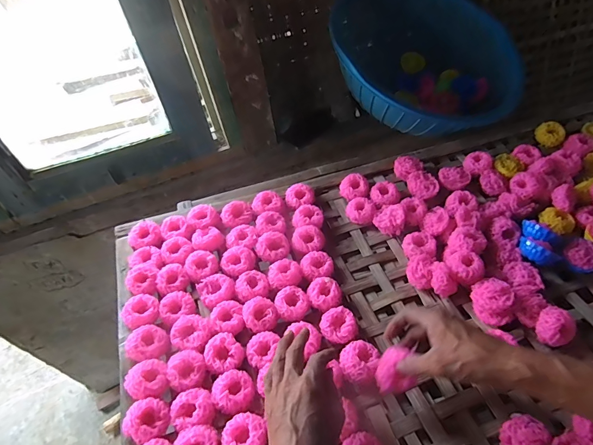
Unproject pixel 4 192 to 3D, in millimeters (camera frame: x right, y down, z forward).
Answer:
(-594, -60, 783)

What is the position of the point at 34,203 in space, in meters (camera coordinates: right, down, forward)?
(-0.558, -0.040, 0.819)

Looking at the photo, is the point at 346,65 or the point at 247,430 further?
the point at 346,65

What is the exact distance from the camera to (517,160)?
0.684 metres

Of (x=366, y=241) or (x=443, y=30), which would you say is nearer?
(x=366, y=241)

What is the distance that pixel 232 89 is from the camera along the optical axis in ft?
2.758

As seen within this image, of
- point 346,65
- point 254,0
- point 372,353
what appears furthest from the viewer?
point 254,0

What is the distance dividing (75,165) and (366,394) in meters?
0.753

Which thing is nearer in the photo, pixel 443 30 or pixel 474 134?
pixel 474 134

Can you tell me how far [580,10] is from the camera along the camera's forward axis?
999 mm

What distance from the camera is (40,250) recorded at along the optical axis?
2.894 ft

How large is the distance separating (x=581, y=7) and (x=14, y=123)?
184.0 centimetres

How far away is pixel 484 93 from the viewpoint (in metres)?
0.840

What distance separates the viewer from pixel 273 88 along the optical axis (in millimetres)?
928

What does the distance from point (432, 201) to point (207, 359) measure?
1.533 ft

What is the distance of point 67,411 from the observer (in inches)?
53.99

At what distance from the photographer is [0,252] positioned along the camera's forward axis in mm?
848

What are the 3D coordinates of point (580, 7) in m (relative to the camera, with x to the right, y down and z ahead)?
(0.779, -0.588, 0.995)

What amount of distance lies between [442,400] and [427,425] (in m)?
0.036

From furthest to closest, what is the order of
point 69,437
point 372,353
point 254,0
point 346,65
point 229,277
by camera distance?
1. point 69,437
2. point 254,0
3. point 346,65
4. point 229,277
5. point 372,353

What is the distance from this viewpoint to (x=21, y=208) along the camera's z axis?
0.813 meters

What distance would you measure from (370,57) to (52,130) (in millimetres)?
1113

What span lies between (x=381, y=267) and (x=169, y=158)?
56.3 cm
